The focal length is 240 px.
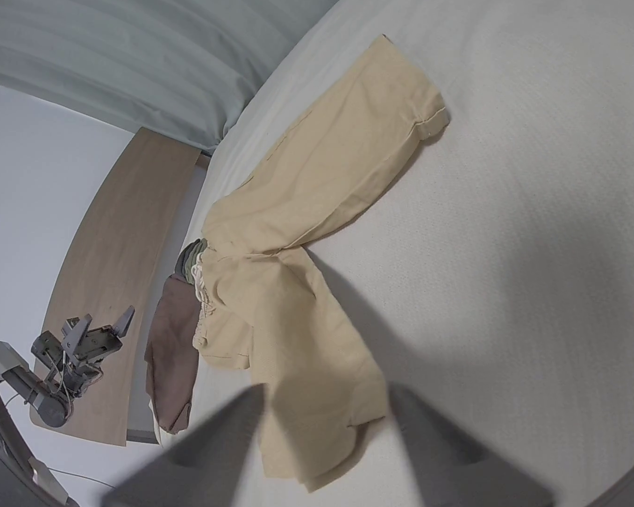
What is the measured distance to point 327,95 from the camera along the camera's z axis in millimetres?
307

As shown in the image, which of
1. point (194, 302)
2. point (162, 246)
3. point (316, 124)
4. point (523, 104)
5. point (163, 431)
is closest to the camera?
point (523, 104)

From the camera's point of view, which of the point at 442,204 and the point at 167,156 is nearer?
the point at 442,204

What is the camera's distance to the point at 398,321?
132 mm

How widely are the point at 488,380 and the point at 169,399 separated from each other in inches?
22.19

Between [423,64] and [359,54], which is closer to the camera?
[423,64]

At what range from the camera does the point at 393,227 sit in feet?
0.512

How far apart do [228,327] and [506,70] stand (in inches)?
15.15

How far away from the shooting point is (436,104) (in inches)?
5.03

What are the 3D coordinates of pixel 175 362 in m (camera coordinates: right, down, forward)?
(-0.298, 0.226, 0.439)

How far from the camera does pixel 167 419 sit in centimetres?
38.7

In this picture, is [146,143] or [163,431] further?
[146,143]

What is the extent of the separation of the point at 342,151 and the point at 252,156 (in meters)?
0.392

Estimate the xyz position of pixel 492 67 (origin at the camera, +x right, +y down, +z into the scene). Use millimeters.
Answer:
(120, -130, 118)

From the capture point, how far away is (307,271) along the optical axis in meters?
0.189

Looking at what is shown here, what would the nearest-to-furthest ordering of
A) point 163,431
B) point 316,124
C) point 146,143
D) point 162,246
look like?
point 316,124 → point 163,431 → point 162,246 → point 146,143

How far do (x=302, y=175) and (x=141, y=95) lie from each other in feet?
4.523

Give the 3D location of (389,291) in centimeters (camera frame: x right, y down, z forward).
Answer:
(4.4, 2.3, 14.4)

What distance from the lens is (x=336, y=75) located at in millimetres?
328

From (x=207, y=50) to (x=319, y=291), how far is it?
4.078 ft

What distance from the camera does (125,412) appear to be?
642mm

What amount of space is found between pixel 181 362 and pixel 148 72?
1.313m

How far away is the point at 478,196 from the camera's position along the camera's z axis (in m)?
0.113
